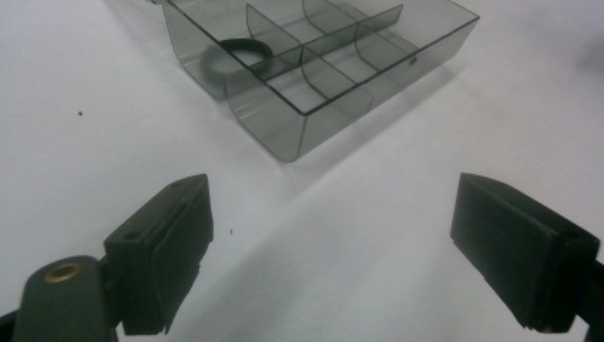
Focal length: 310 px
Of the surface at (138, 111) and the surface at (324, 247), the more remote from the camera is the surface at (138, 111).
The surface at (440, 154) and the surface at (138, 111) sit about 7.4 inches from each other.
From the camera's viewpoint, the closer of the surface at (148, 289) and the surface at (36, 116) is the surface at (148, 289).
The estimated depth of the surface at (440, 154) from the camera is 7.9 inches.
In this image, the depth of the surface at (20, 60) is roughly 7.5 inches.
Taking depth into account, the surface at (36, 116) and the surface at (60, 43) are 2.7 inches apart.
The surface at (60, 43) appears at a camera distance of 8.0 inches.
The surface at (148, 289) and the surface at (324, 247) sit about 4.0 inches from each other.
